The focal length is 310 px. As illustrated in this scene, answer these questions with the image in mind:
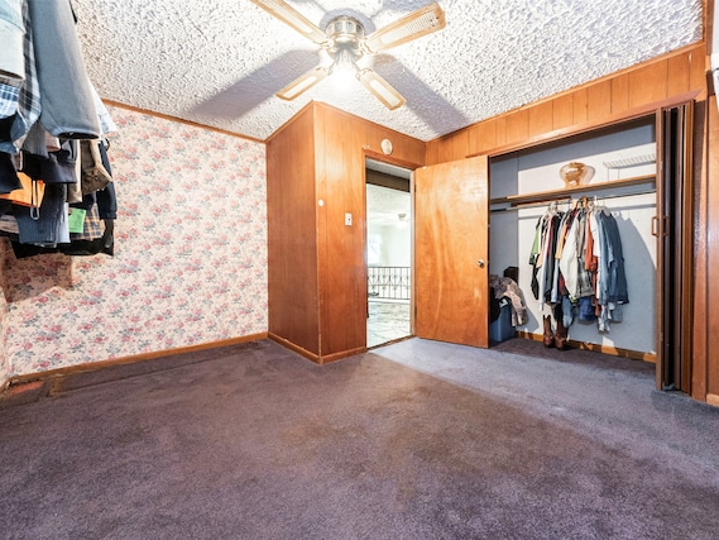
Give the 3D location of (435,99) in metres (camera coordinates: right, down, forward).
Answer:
(0.64, -1.43, 2.60)

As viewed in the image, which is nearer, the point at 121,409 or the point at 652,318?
the point at 121,409

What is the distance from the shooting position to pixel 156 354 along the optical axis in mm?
2865

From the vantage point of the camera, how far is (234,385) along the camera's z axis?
89.3 inches

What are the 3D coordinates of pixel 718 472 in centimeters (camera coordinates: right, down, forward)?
(150, 85, 129)

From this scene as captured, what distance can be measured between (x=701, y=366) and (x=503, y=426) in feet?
4.51

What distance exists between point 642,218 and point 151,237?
4398mm

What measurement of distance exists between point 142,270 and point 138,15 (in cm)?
193

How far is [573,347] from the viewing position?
10.1 feet

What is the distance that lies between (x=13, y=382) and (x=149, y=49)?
2.57m

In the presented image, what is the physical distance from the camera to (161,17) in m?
1.71

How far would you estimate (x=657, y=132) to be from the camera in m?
2.04

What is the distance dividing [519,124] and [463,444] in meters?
2.69

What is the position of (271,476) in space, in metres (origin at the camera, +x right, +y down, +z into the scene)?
(-0.38, 0.88, 1.32)

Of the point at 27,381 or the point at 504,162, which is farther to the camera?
the point at 504,162

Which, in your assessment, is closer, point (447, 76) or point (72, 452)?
point (72, 452)

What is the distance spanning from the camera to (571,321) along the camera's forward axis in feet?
9.65

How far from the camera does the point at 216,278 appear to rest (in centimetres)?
324

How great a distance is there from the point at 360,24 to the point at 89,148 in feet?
4.90

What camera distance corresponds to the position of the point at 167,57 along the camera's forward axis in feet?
6.71

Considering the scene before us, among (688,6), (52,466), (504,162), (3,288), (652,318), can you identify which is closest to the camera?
(52,466)

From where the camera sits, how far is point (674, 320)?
6.68 feet

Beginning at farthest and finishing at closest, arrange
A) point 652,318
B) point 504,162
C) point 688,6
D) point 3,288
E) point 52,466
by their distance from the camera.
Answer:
point 504,162
point 652,318
point 3,288
point 688,6
point 52,466
